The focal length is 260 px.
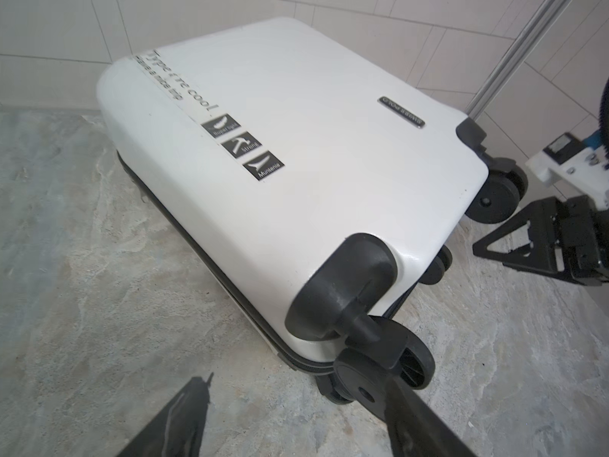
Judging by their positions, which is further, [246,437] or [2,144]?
[2,144]

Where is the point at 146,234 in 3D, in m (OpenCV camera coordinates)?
(-0.239, 0.009, 0.377)

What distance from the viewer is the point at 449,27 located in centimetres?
59.4

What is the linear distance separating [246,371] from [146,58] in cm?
32.6

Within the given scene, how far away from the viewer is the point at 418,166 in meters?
0.237

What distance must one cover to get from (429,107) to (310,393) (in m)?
0.342

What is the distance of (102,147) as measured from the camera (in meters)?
0.451

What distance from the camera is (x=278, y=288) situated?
0.164m

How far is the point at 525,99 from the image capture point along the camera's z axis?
0.664 meters

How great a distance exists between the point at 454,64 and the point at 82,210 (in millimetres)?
836

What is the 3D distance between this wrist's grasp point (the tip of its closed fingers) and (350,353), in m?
0.093

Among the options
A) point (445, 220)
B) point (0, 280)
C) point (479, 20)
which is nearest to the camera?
point (445, 220)

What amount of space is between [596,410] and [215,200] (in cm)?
60.4

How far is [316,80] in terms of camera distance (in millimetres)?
281

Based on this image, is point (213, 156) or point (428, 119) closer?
point (213, 156)

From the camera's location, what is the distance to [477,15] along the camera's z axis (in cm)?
59.0

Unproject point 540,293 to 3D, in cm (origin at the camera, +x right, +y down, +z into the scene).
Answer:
(43.8, 11.4, 48.4)

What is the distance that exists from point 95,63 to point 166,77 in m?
0.376

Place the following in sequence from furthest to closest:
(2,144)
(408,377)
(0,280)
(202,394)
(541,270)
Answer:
(2,144)
(0,280)
(541,270)
(408,377)
(202,394)

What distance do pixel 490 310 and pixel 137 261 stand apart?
564 millimetres

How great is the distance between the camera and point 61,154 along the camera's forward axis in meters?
0.425

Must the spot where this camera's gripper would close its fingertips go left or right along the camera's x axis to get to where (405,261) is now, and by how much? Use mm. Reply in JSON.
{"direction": "right", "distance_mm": 76}

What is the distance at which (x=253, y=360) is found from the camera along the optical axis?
12.28 inches

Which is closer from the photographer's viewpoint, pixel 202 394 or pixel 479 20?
pixel 202 394

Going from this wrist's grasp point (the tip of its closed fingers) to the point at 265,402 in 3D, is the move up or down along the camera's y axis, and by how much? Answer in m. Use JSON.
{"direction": "down", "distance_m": 0.135}

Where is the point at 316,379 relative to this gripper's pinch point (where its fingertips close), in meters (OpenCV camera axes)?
(0.018, 0.115, 0.210)

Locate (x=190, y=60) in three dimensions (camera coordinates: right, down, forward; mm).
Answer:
(-111, -151, 252)
